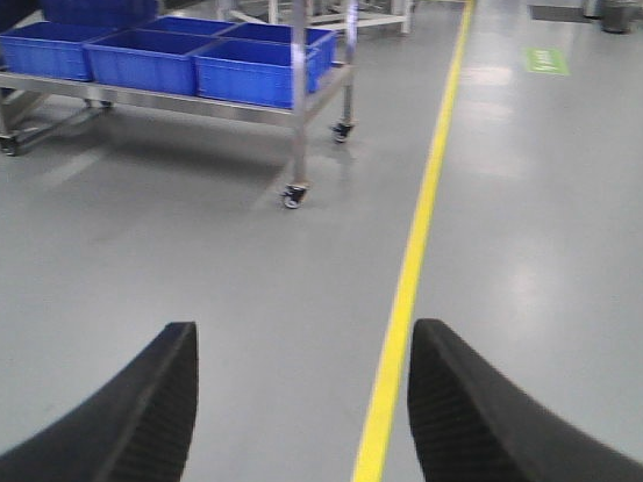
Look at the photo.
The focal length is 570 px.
| camera range to the spot at (x=151, y=300) | 177cm. |
| the spot at (x=357, y=369) depth | 155cm. |
| the spot at (x=113, y=253) depth (from camera) | 198cm. |
| estimated 3D distance, the spot at (x=357, y=369) to the spot at (x=43, y=79) | 183cm. |
| distance from camera to the spot at (x=504, y=121) | 321cm. |
| camera-nearest of the spot at (x=405, y=458) and the spot at (x=183, y=80) | The spot at (x=405, y=458). |
| distance from the spot at (x=113, y=253) to the spot at (x=183, y=80) | 74cm. |
| camera depth of the spot at (x=43, y=79) | 238cm. |
